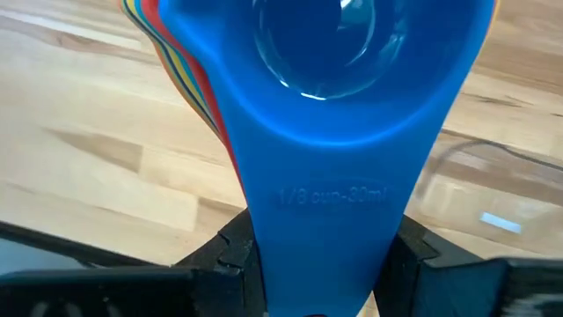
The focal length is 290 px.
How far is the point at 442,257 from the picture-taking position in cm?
6.2

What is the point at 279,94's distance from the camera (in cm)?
6.4

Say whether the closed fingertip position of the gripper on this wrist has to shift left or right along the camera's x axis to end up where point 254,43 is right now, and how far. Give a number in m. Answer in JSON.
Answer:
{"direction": "left", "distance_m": 0.018}

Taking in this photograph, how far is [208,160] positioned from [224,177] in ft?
0.082

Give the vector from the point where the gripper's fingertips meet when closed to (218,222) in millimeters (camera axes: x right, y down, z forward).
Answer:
(-86, 51, 206)

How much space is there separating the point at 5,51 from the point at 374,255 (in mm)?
409

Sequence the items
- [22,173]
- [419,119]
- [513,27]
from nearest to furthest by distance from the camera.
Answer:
[419,119]
[513,27]
[22,173]

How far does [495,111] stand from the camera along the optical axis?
269 mm

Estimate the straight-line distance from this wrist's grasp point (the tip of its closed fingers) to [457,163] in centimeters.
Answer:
23.5

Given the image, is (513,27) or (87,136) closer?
(513,27)

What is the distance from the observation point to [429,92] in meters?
0.060

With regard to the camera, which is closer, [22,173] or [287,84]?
[287,84]

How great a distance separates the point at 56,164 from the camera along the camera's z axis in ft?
1.039

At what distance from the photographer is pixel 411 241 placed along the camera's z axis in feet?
0.226

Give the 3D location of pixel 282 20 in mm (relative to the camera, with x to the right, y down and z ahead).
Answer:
(-1, -30, 62)

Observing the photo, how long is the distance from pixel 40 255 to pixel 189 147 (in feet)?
0.787

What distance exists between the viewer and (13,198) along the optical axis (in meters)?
0.330

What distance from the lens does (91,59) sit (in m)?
0.290

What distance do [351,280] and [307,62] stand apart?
6.3 cm

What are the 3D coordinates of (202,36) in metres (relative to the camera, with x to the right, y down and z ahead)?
(-0.016, -0.023, 0.052)

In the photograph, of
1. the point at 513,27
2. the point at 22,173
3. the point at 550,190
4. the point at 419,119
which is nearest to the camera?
the point at 419,119

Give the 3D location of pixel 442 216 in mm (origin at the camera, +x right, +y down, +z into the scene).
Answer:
(160, 58, 293)

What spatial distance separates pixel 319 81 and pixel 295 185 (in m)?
0.025

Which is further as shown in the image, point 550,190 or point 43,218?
point 43,218

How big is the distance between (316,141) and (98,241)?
36.9cm

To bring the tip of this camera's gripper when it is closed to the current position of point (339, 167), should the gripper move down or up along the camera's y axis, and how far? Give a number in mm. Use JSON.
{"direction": "up", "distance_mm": 17}

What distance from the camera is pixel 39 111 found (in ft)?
1.002
